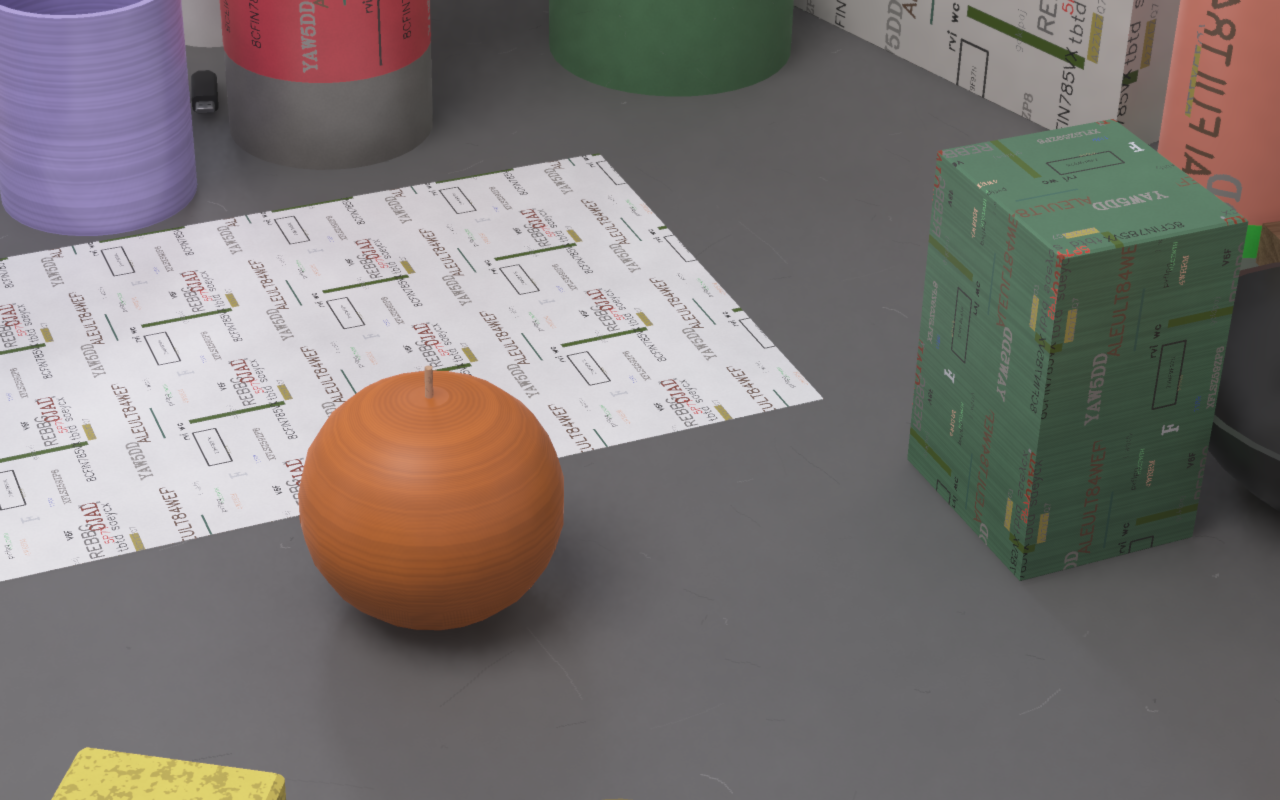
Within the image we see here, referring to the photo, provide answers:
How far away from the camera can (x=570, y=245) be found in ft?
3.154

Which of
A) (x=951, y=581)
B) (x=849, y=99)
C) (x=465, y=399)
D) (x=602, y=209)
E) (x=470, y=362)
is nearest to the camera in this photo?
(x=465, y=399)

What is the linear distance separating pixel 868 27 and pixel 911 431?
1.162 ft

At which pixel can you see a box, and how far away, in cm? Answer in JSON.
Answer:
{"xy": [1071, 343], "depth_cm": 73.3}

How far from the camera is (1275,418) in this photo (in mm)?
855

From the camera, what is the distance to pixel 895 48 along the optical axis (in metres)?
1.120

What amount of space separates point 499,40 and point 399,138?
0.416ft

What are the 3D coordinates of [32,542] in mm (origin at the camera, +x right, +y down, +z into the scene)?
(-198, 46, 785)

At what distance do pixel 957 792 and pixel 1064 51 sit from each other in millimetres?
441

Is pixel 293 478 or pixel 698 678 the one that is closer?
pixel 698 678

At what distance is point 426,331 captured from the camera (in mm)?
903

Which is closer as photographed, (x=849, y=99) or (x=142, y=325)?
(x=142, y=325)

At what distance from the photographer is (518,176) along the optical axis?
1.011m

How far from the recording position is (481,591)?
71.9 cm

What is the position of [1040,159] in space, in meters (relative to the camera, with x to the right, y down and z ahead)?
(0.128, -0.077, 0.767)

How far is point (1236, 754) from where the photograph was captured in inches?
27.94

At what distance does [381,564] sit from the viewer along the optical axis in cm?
71.0

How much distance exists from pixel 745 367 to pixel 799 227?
0.369ft
